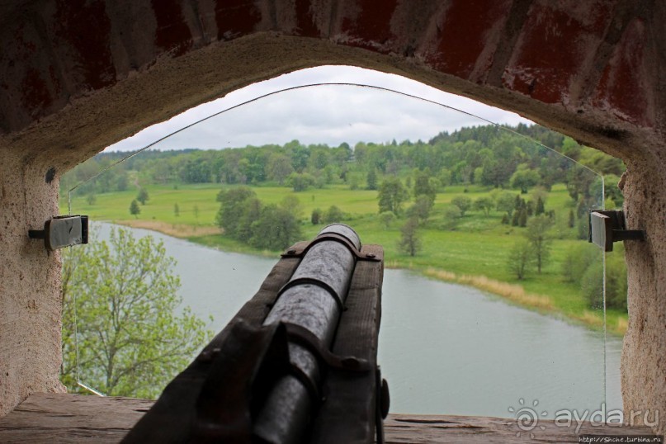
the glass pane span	99 centimetres
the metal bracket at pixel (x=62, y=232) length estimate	8 centimetres
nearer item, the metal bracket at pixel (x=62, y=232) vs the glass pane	the metal bracket
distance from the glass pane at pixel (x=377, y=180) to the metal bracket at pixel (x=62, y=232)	63 centimetres
